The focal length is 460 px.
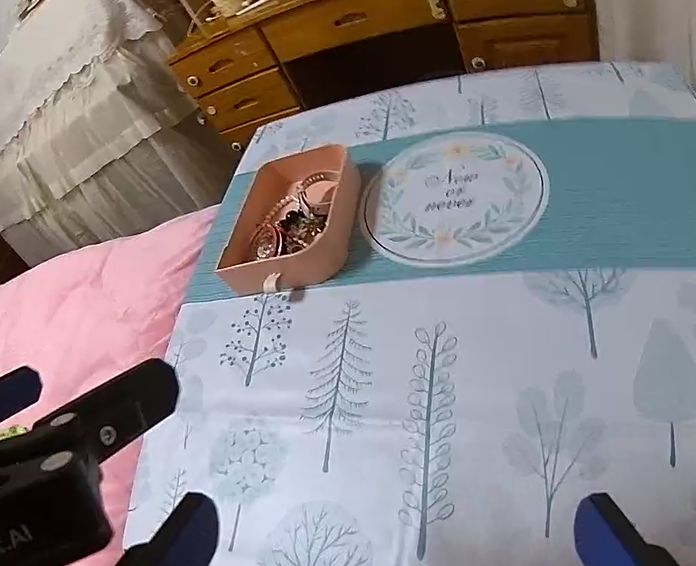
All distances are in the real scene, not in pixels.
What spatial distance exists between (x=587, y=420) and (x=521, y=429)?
5.0 cm

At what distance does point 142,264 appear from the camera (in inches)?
35.24

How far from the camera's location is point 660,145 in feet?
1.309

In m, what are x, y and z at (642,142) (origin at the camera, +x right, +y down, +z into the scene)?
(0.315, -0.173, 0.412)

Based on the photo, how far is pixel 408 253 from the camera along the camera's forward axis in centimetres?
43.9

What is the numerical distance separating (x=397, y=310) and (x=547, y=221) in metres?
0.166

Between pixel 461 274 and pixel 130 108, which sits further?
pixel 130 108

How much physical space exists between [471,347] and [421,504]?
0.131 m

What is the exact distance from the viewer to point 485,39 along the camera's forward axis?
3.299ft

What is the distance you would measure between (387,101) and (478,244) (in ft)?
1.067

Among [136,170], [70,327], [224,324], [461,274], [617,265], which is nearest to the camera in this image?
[617,265]

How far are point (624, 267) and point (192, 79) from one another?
1331 millimetres

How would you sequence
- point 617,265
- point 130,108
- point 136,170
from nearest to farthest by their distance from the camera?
point 617,265 → point 130,108 → point 136,170

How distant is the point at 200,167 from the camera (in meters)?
1.504

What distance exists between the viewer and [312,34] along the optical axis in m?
1.106

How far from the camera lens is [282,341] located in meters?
0.440

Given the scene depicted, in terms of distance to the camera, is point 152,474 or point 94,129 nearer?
point 152,474

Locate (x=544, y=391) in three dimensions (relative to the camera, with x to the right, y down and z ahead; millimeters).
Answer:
(145, 78, 307)

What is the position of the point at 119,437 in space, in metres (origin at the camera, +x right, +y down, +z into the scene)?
(-0.064, 0.039, 0.109)

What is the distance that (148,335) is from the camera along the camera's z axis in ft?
2.483

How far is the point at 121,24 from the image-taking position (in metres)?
1.192

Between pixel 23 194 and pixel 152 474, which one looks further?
pixel 23 194

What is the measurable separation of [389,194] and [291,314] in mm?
172
